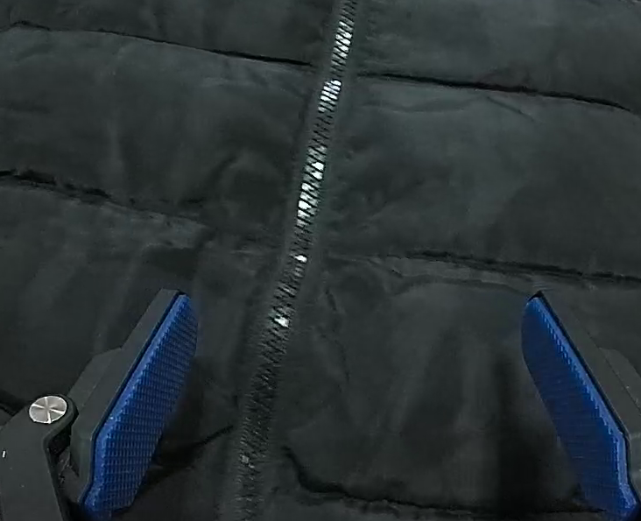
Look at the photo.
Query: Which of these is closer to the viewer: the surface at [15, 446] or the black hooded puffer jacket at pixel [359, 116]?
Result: It's the surface at [15, 446].
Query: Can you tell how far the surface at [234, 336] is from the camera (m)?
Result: The camera is 0.153m from the surface at [234, 336].
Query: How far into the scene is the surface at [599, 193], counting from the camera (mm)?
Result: Roughly 171mm from the viewpoint.
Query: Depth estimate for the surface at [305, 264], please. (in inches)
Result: It's about 6.5in away.
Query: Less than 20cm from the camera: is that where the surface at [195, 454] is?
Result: yes
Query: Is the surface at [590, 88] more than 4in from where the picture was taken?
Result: yes
